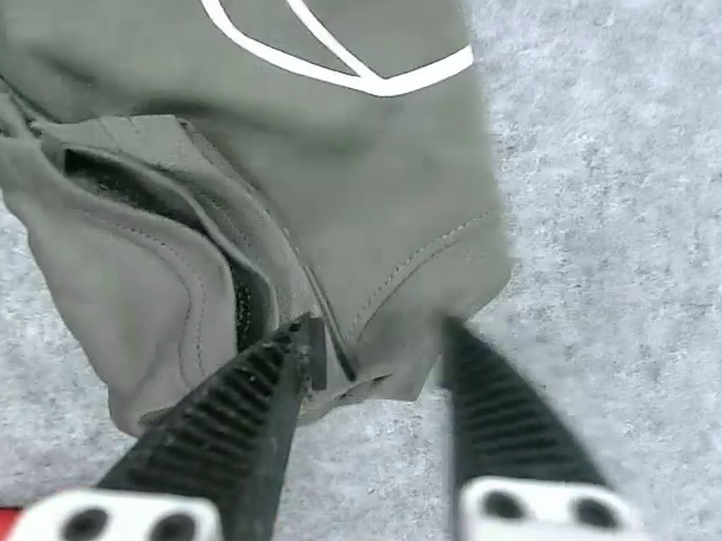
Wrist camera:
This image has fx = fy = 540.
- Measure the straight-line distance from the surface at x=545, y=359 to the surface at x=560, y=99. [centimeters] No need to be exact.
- 10 cm
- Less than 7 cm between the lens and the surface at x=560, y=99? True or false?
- false
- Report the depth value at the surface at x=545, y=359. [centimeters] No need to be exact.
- 22 cm
